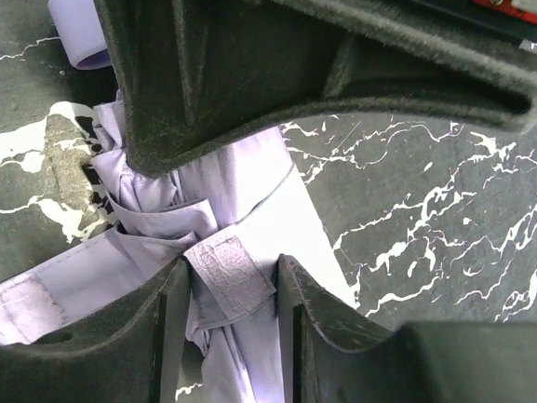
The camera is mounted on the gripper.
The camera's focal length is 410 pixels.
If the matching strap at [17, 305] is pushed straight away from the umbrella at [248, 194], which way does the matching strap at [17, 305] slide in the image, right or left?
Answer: left
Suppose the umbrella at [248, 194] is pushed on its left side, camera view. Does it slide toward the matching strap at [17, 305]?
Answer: no
